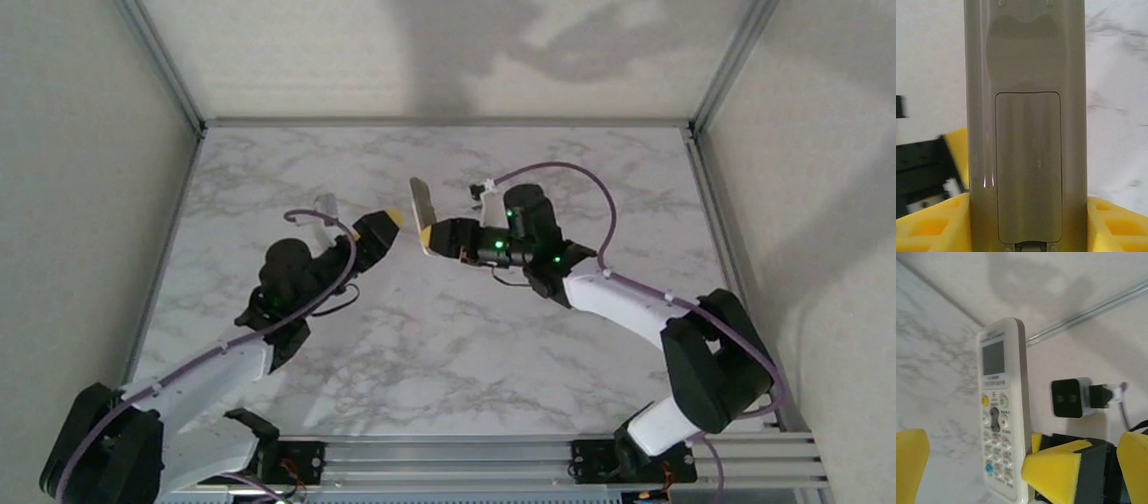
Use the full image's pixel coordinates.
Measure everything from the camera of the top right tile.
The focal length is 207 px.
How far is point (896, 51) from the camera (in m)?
0.524
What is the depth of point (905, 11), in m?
0.514
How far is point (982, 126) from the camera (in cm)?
7.9
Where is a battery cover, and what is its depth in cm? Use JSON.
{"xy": [1028, 168], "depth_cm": 7.8}
